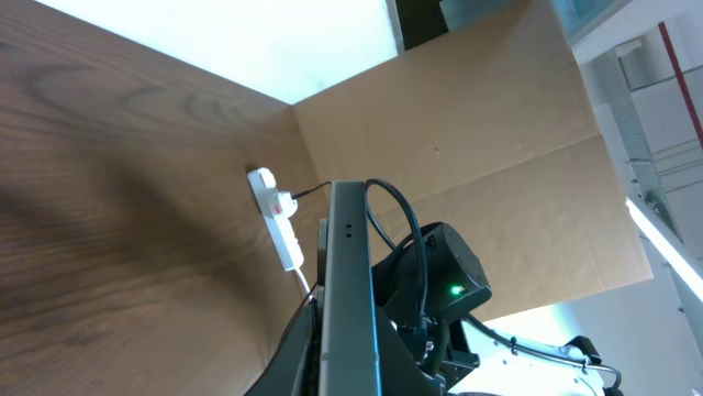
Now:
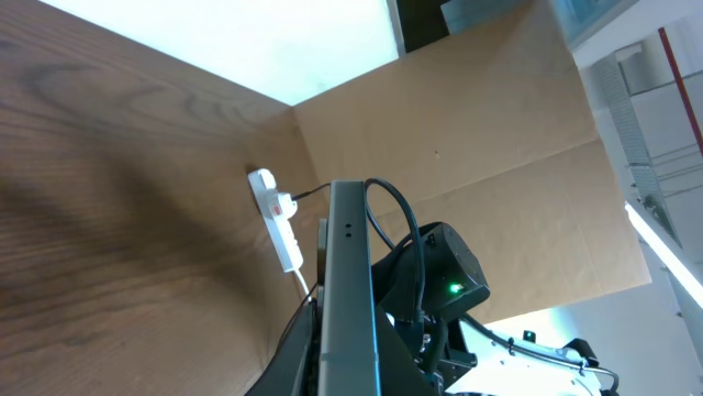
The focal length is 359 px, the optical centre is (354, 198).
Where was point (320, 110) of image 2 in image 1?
[319, 109]
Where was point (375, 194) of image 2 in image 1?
[375, 193]
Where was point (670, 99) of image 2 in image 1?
[671, 94]
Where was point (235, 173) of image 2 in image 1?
[235, 172]
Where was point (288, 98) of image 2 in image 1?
[287, 97]
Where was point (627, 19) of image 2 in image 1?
[627, 14]
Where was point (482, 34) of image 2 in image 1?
[481, 31]
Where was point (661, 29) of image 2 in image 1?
[661, 23]
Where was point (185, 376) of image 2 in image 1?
[186, 376]
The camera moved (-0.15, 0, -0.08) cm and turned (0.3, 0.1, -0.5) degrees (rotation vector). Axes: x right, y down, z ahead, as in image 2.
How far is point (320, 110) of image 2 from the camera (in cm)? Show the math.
Match in image 1: (319, 109)
Lens distortion: small
Without the rotation = (319, 109) rotated by (-0.3, -0.1, 0.5) degrees = (319, 111)
Parallax in x = 319 - 320 = -1 px, too small to triangulate
Estimated depth ≈ 108.6 cm
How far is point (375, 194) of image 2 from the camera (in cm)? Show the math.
Match in image 1: (375, 193)
Lens distortion: small
Without the rotation = (375, 193) rotated by (-0.3, -0.1, 0.5) degrees = (374, 195)
Parallax in x = 374 - 375 = -1 px, too small to triangulate
Estimated depth ≈ 108.1 cm
